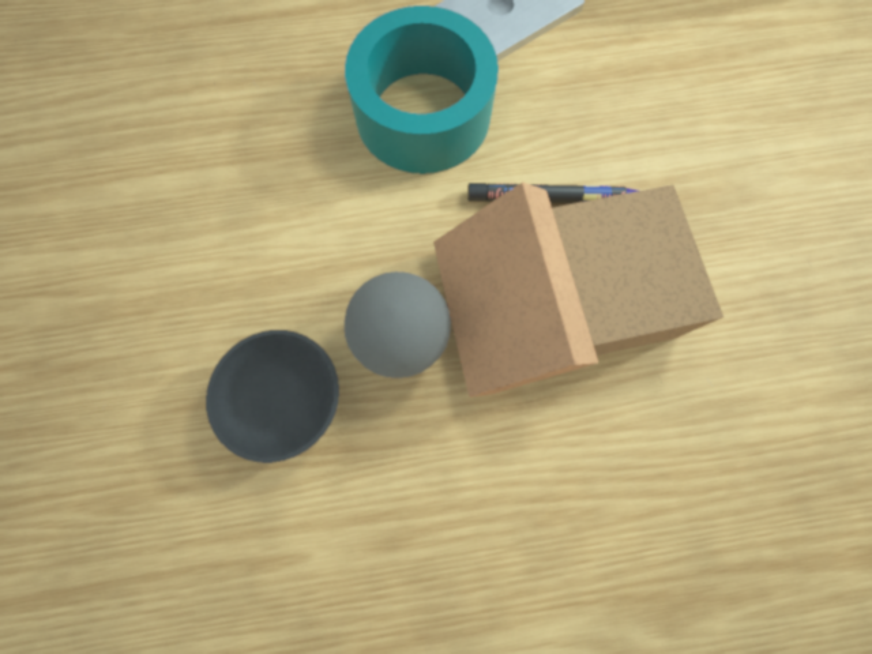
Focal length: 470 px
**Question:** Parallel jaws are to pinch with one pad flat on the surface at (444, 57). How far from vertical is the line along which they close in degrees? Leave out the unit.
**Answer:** 90

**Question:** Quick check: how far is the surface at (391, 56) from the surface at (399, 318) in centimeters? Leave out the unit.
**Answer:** 22

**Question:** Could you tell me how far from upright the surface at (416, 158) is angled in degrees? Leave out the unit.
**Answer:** 0

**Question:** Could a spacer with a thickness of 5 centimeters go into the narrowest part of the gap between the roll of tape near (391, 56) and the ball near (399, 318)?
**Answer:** Yes

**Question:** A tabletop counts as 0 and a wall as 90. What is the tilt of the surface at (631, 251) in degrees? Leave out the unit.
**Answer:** 0

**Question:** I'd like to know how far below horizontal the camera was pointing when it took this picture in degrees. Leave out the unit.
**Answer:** 76

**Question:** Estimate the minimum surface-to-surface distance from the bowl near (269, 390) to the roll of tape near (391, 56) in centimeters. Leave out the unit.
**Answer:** 15

